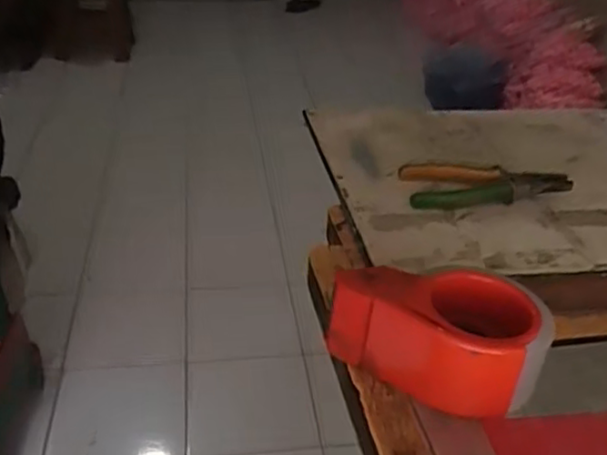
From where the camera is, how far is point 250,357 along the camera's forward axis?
70.71 inches

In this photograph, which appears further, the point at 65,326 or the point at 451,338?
the point at 65,326

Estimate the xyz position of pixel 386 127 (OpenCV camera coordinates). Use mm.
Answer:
(102, -122, 821)

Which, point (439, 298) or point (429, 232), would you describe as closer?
point (439, 298)

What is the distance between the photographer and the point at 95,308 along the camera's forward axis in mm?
1777

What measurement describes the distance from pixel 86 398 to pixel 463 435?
1.357m

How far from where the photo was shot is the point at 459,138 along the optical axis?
0.815 m

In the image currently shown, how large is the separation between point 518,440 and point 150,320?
143.1 centimetres

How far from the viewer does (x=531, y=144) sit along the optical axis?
82.3 centimetres

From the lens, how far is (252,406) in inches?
62.50

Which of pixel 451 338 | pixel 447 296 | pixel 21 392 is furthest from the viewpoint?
pixel 21 392

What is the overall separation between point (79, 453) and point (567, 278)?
4.002ft

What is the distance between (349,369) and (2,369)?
3.911 ft

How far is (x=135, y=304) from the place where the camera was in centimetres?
176.8

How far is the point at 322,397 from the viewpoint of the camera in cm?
154.4

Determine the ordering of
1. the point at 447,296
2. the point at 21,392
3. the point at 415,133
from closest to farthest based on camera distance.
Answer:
the point at 447,296, the point at 415,133, the point at 21,392

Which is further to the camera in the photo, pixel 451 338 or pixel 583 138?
pixel 583 138

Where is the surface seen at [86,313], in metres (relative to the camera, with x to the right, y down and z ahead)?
(-0.565, 0.225, 1.771)

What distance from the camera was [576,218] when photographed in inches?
26.20

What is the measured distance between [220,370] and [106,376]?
27.6cm

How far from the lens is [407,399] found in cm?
44.4

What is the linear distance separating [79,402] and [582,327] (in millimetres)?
1347

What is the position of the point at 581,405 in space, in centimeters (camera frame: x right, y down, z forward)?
(19.1, 12.3, 45.7)
